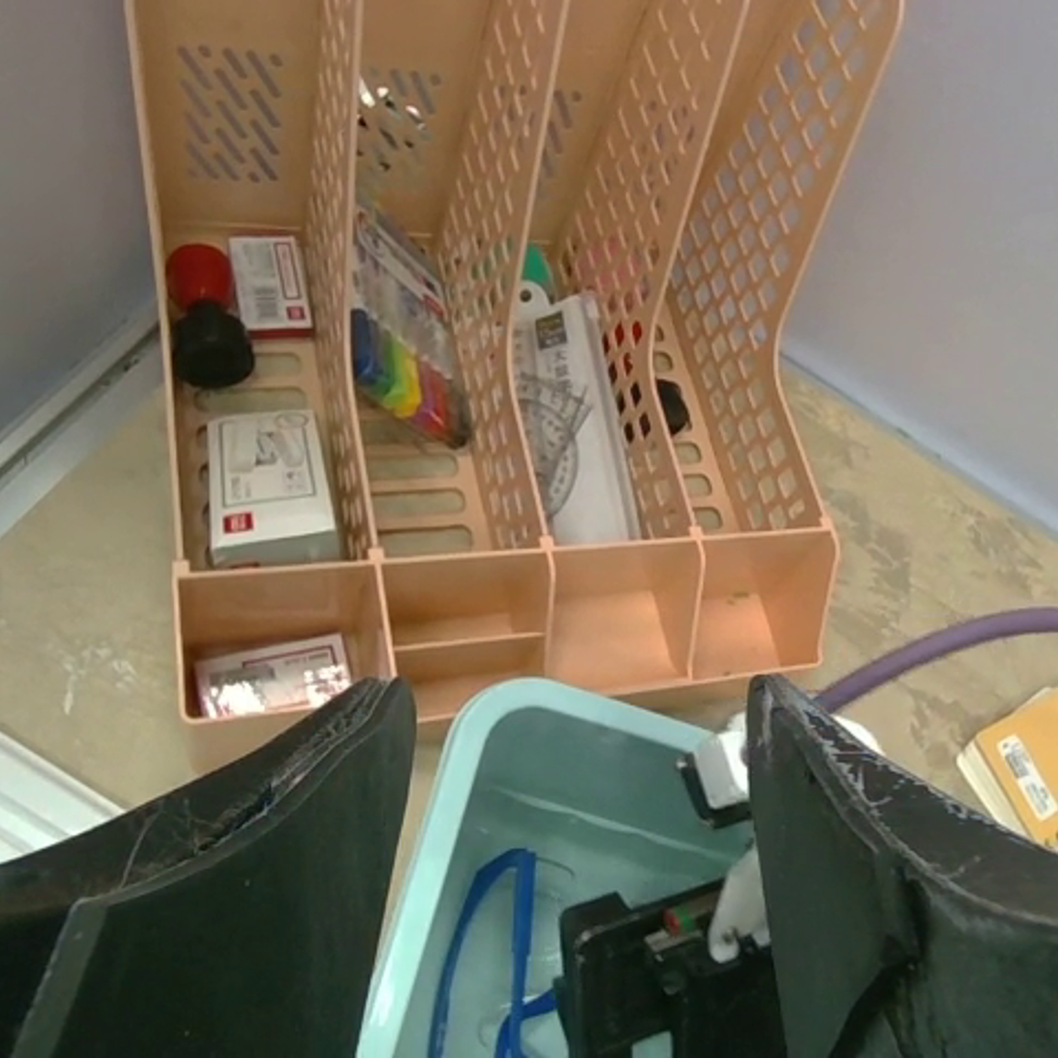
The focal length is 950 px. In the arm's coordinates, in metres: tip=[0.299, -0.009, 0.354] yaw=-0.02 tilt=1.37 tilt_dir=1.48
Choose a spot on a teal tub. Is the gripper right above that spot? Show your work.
Teal tub: pixel (556, 776)
Spot straight below the gripper: (352, 949)
Gap right in the image ≈ 0.069 m
Gap up in the image ≈ 0.062 m
Image right, in the arm's axes = (cos(yaw), sin(yaw)) = (cos(-0.02), sin(-0.02)) = (1.000, -0.020)
Image up, in the arm's axes = (-sin(yaw), cos(yaw)) = (0.020, 1.000)
Move = gap right × image right + gap up × image up = 0.069 × (1.000, -0.020) + 0.062 × (0.020, 1.000) = (0.070, 0.061) m
Target = tip + move = (0.299, -0.009) + (0.070, 0.061) = (0.369, 0.052) m
Distance to move = √(0.070² + 0.061²) = 0.093 m
Lined up (within 0.02 m)? 0.093 ≥ 0.02, so no
